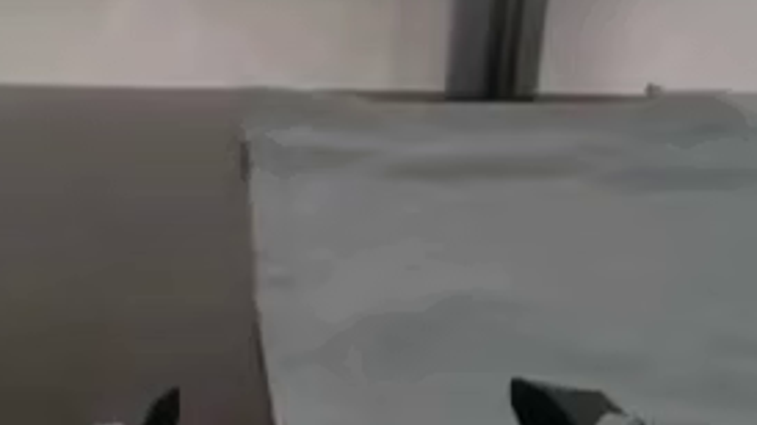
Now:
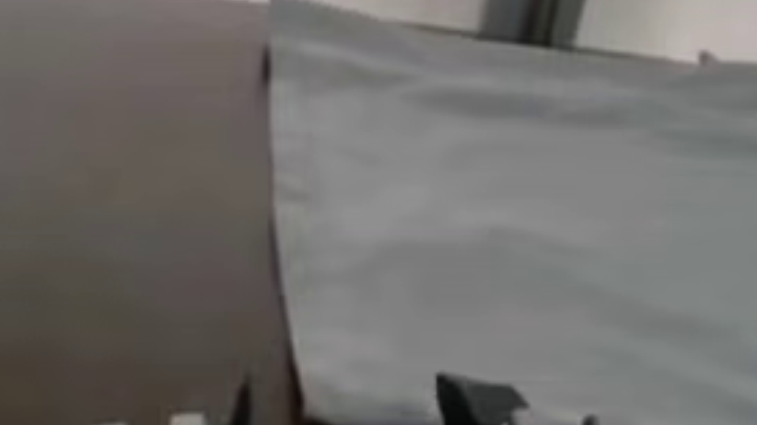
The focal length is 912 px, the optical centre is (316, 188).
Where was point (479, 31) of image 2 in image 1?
[445, 91]
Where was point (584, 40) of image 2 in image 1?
[545, 86]
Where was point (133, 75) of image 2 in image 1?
[125, 182]
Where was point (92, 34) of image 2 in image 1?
[85, 144]
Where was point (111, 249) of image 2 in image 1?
[117, 352]
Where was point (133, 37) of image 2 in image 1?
[122, 142]
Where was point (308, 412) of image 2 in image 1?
out of view
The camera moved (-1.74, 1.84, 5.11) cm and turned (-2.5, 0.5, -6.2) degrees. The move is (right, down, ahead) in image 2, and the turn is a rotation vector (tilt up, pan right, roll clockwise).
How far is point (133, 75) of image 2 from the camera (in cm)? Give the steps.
Match in image 1: (125, 182)
Lens distortion: small
Corrected for the turn = (125, 182) rotated by (2.5, -0.5, 6.2) degrees = (120, 121)
Parallax in y = 121 - 75 = 46 px
Pixels from centre = 121 - 188 = -67 px
Depth = (focal length · move down - pixels from centre · move ahead) / parallax = (912 · 1.84 - (-67) · 5.11) / 46 = (1678.08 - (-342.37)) / 46 = 2020.45 / 46 = 43.9 cm
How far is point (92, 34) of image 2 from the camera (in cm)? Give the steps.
Match in image 1: (85, 144)
Lens distortion: small
Corrected for the turn = (85, 144) rotated by (2.5, -0.5, 6.2) degrees = (84, 79)
Parallax in y = 79 - 34 = 45 px
Pixels from centre = 79 - 188 = -109 px
Depth = (focal length · move down - pixels from centre · move ahead) / parallax = (912 · 1.84 - (-109) · 5.11) / 45 = (1678.08 - (-556.99)) / 45 = 2235.07 / 45 = 49.7 cm
